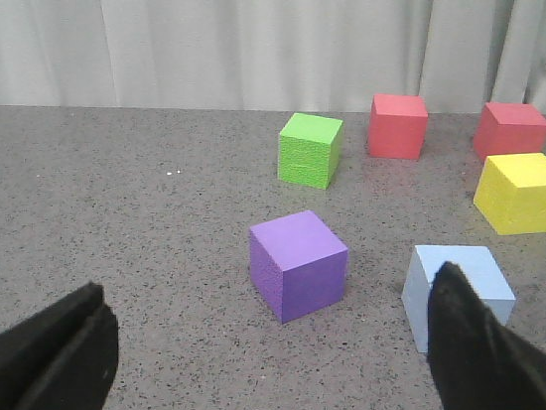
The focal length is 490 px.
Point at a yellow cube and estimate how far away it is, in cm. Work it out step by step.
Position in the image: (524, 193)
Opposite edges: (522, 154), (526, 233)
Apparent size = sqrt((526 - 522)^2 + (233 - 154)^2) = 79 px
Actual size: about 8.1 cm
Depth = focal length * actual size / apparent size = 490 * 8.1 / 79 = 50.2 cm
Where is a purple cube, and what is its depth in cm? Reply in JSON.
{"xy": [299, 258], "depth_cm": 37.6}
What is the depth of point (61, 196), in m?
0.540
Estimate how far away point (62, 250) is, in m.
0.468
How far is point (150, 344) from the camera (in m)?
0.381
